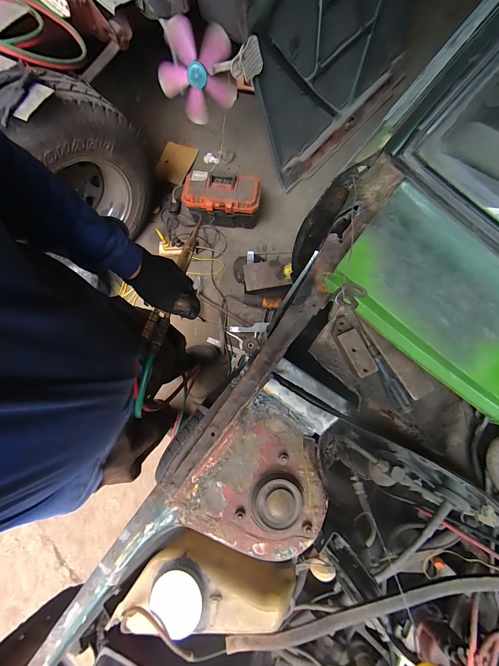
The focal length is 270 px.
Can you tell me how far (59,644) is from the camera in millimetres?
375

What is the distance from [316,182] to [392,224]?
5.462 feet

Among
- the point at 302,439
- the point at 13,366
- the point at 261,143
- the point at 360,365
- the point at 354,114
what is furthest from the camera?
the point at 354,114

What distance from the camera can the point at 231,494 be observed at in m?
0.40

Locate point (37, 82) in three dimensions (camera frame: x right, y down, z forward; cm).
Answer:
(-63.1, -74.4, 81.4)

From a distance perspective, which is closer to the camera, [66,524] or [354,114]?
[66,524]

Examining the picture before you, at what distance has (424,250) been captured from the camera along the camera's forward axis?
1.286 feet

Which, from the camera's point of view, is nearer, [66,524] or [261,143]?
[66,524]

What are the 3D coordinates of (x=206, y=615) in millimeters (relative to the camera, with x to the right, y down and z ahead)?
(-56, 371, 361)

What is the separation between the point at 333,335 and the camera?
51.5 centimetres

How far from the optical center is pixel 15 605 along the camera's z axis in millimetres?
1232

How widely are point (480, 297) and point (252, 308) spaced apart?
115.6cm

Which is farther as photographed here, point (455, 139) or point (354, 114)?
point (354, 114)

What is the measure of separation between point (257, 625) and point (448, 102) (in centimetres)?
74.5

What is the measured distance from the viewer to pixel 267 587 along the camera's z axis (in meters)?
0.38

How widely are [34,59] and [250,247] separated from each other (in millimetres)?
1065

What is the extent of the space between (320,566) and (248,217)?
1488 millimetres

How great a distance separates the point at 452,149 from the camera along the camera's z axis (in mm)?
394

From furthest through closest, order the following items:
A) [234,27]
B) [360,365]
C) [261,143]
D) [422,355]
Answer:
[261,143] → [234,27] → [360,365] → [422,355]

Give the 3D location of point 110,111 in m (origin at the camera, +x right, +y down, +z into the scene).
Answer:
(-0.514, -0.816, 1.012)

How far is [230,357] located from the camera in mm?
1412

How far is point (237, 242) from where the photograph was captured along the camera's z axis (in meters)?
1.60

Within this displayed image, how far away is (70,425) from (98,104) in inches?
47.22
